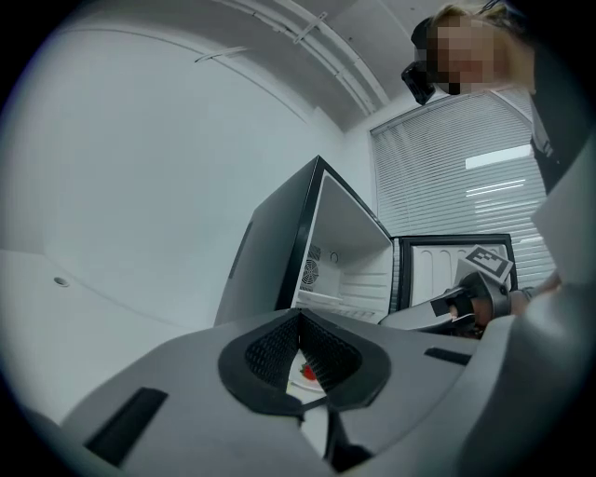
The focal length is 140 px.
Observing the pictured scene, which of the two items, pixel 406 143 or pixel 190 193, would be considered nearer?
pixel 190 193

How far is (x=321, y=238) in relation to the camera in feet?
1.583

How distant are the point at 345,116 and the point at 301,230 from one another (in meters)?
1.893

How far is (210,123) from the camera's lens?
1.555 ft

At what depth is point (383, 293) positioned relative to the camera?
0.394 meters

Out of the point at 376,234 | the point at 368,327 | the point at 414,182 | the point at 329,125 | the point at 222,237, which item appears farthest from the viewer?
the point at 329,125

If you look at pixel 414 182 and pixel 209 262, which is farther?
pixel 414 182

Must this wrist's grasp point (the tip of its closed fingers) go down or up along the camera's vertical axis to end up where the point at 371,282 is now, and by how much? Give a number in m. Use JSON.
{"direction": "down", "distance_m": 0.096}

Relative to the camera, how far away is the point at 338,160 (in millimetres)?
1041

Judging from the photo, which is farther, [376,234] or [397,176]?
[397,176]

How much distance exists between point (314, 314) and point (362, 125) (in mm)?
1652

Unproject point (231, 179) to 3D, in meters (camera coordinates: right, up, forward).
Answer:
(-0.267, 0.244, 0.515)

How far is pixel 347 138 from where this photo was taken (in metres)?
1.167

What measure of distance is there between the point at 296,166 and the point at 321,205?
1.767 ft

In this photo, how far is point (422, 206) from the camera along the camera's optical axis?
20.27 inches

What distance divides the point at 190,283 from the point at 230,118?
30.14 inches

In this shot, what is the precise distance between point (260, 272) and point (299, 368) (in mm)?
273

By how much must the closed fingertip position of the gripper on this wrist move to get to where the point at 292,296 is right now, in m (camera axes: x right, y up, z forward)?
(-0.014, -0.020, 0.062)

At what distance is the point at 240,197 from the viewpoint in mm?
530

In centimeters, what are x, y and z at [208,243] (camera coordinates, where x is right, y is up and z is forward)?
(-30.6, -1.5, 43.6)

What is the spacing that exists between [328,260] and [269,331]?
47.7 cm

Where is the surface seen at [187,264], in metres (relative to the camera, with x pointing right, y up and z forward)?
(-0.357, -0.081, 0.387)

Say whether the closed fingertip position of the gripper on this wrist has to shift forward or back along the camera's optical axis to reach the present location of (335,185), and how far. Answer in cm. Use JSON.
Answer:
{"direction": "forward", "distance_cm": 16.5}

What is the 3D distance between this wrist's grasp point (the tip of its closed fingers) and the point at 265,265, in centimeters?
12.9

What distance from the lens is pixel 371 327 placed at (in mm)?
70

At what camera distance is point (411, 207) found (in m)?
0.557

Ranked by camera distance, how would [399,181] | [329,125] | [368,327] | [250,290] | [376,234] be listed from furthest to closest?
[329,125] → [399,181] → [376,234] → [250,290] → [368,327]
